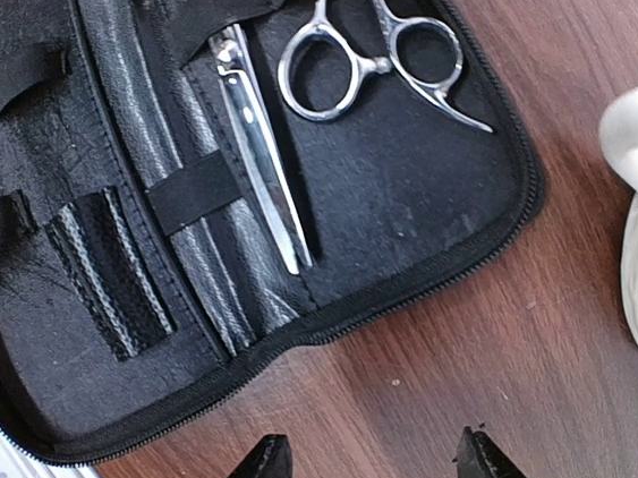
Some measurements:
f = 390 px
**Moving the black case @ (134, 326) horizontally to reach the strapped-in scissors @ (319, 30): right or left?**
right

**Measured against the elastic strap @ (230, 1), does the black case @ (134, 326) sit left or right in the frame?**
left

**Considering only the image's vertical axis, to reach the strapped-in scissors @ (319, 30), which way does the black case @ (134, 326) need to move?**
up

